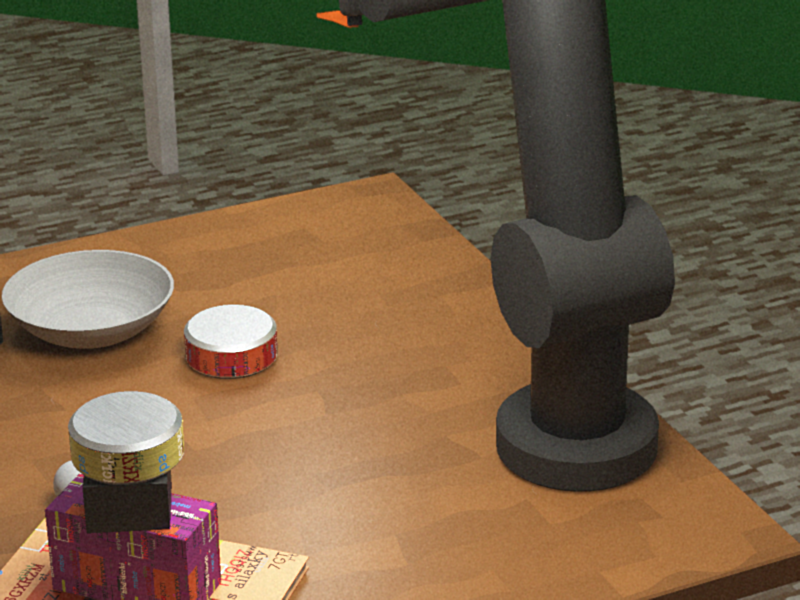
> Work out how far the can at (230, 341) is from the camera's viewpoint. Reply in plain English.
Roughly 2.07 m from the viewpoint.
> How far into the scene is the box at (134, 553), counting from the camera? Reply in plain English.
The box at (134, 553) sits about 1.72 m away.
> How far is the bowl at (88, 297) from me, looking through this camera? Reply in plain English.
I'd estimate 2.20 m.
